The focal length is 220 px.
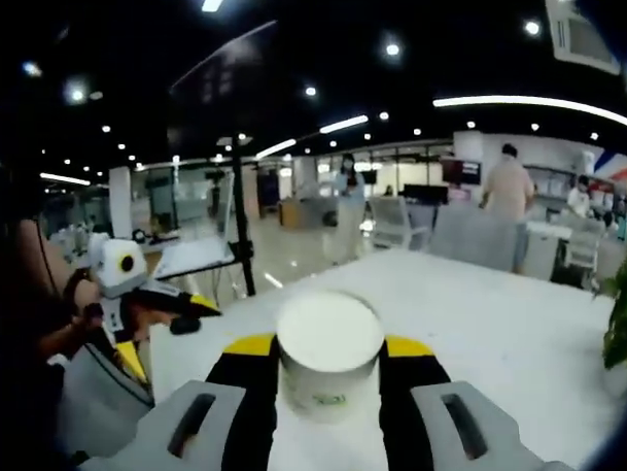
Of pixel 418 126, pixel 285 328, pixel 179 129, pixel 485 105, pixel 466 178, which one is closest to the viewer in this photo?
pixel 285 328

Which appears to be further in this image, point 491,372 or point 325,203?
point 325,203

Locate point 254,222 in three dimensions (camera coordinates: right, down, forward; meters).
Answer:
(-1.784, -0.409, 6.478)

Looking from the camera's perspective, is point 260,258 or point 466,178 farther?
point 260,258

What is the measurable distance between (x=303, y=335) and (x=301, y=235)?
5015 mm

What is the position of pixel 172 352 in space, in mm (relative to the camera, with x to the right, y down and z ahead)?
(-344, 278, 388)

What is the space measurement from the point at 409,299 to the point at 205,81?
0.994 m

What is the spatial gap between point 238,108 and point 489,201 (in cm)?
229.4

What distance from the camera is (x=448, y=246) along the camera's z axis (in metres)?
0.940

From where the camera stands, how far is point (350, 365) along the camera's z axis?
0.080m

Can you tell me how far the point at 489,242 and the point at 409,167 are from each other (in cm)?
536.5

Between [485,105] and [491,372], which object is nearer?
[491,372]

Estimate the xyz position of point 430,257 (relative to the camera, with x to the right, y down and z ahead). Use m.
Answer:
(0.592, 0.108, 0.989)

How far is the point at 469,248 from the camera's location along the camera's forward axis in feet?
2.766

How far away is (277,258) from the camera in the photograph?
3.673m

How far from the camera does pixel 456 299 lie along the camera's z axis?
56.6 cm

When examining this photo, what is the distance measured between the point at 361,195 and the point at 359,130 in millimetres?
3445

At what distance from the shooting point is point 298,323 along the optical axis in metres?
0.097

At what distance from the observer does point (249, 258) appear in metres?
0.804

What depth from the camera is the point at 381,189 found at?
598.1cm

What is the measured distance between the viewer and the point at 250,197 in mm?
6197

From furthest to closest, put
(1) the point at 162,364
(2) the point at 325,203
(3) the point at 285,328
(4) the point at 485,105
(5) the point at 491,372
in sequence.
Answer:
(2) the point at 325,203 → (4) the point at 485,105 → (1) the point at 162,364 → (5) the point at 491,372 → (3) the point at 285,328

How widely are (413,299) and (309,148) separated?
19.773 ft
